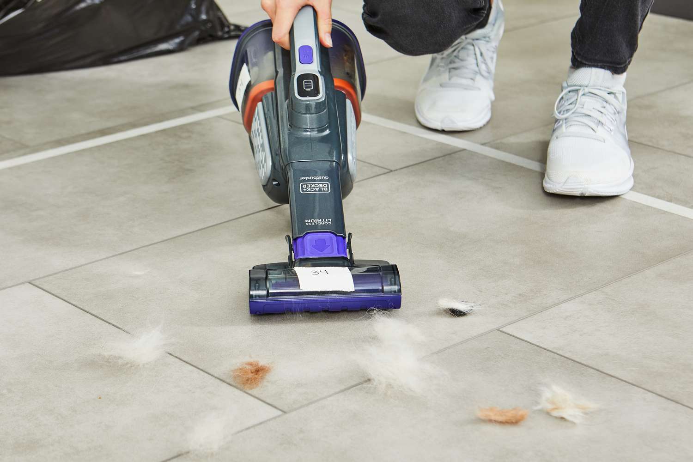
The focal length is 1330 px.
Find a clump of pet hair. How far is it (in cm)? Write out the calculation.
Pixel: (396, 357)
Edge pixels: (369, 313), (421, 394)
Span in pixels = √((421 − 369)² + (394 − 313)²) = 96 px
Physical span ≈ 9.3 cm
Depth = focal length × physical span ÷ span in pixels = 1330 × 9.3 ÷ 96 = 128.8 cm
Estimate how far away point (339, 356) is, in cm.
130.2
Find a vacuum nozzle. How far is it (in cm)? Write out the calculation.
Pixel: (296, 298)
Edge pixels: (249, 291), (400, 287)
Span in pixels = √((400 − 249)² + (291 − 287)²) = 151 px
Physical span ≈ 15.3 cm
Depth = focal length × physical span ÷ span in pixels = 1330 × 15.3 ÷ 151 = 134.8 cm
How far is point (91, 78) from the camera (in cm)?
227.1
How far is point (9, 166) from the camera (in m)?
1.82
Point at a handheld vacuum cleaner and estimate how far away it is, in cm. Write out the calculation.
Pixel: (308, 166)
Edge pixels: (300, 10), (327, 309)
Span in pixels = √((327 − 300)² + (309 − 10)²) = 300 px
Physical span ≈ 32.8 cm
Depth = focal length × physical span ÷ span in pixels = 1330 × 32.8 ÷ 300 = 145.4 cm
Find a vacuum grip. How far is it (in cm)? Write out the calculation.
Pixel: (307, 70)
Edge pixels: (305, 7), (309, 127)
Span in pixels = √((309 − 305)² + (127 − 7)²) = 120 px
Physical span ≈ 13.2 cm
Depth = focal length × physical span ÷ span in pixels = 1330 × 13.2 ÷ 120 = 146.3 cm
